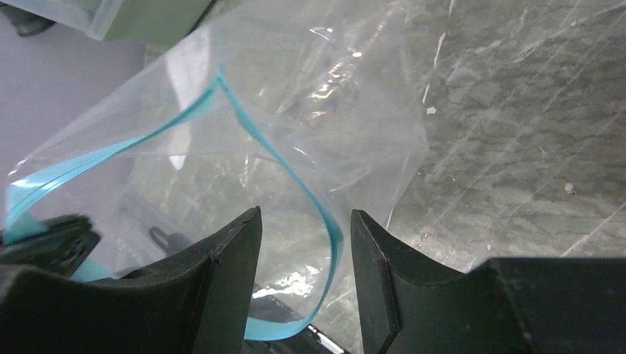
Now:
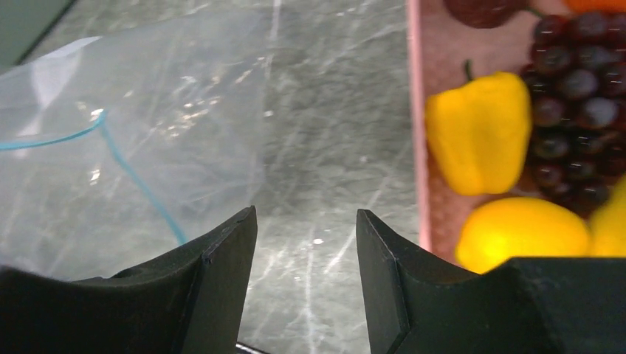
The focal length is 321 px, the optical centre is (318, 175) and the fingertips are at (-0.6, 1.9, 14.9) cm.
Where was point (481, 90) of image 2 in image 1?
out of view
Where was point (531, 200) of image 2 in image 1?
out of view
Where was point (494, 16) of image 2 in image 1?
out of view
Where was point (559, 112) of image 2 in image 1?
out of view
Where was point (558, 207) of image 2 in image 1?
out of view
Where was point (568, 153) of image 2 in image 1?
out of view
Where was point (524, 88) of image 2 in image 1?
out of view
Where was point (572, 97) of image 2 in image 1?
out of view
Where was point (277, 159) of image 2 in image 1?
[435, 169]
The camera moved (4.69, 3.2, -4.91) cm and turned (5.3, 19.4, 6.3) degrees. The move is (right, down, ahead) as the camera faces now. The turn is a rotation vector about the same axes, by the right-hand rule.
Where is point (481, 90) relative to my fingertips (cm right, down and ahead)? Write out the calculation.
Match in image 1: out of view, so can't triangulate
Depth by eye ≈ 21.8 cm
Right of the camera = (x - centre x) * depth / focal length = (481 - 318) * 21.8 / 321 = 11.1 cm
Down from the camera = (y - centre y) * depth / focal length = (90 - 175) * 21.8 / 321 = -5.8 cm
From the fingertips = (right, down, depth) - fingertips = (11.1, -5.8, 21.8) - (-0.6, 1.9, 14.9) = (11.7, -7.7, 6.9) cm
Between the fingers? no
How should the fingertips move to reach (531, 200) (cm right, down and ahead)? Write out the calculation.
Match in image 1: out of view, so can't triangulate
Depth by eye ≈ 22.6 cm
Right of the camera = (x - centre x) * depth / focal length = (531 - 318) * 22.6 / 321 = 15.0 cm
Down from the camera = (y - centre y) * depth / focal length = (200 - 175) * 22.6 / 321 = 1.8 cm
From the fingertips = (right, down, depth) - fingertips = (15.0, 1.8, 22.6) - (-0.6, 1.9, 14.9) = (15.6, -0.1, 7.7) cm
Between the fingers? no
